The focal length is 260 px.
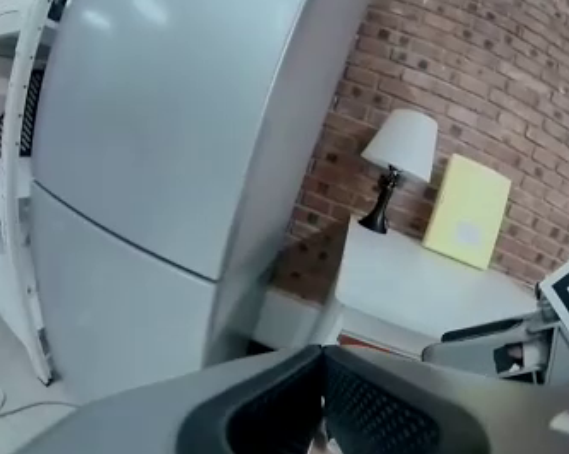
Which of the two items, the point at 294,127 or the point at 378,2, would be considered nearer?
the point at 294,127

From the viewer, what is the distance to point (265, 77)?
0.967ft

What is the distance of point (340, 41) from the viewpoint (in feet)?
1.785

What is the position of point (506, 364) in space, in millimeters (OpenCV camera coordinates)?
(176, 114, 149)

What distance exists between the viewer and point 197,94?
32.0 centimetres

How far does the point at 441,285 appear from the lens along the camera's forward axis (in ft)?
1.634

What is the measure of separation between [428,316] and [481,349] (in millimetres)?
204

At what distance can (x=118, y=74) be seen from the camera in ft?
1.123

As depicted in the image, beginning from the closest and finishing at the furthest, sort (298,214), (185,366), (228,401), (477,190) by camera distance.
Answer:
(228,401), (185,366), (477,190), (298,214)

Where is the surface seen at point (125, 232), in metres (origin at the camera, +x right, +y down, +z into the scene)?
(-0.265, 0.010, 0.403)

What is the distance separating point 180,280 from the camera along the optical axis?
0.396m

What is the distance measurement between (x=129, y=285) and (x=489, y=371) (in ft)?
1.717

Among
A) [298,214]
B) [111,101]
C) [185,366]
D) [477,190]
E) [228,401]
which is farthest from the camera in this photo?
[298,214]

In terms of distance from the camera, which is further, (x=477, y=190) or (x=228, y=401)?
(x=477, y=190)

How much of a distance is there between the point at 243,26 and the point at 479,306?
0.660m

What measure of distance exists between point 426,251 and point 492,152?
45.3cm

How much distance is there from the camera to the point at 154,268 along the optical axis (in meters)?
0.403

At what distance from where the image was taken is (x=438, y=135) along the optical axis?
0.769m

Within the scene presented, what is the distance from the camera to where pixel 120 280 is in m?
0.434

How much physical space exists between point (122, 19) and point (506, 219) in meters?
1.216

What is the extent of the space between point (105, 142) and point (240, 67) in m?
0.257

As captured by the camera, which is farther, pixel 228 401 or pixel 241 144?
pixel 241 144

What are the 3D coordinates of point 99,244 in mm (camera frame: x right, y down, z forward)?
(-337, 33, 428)
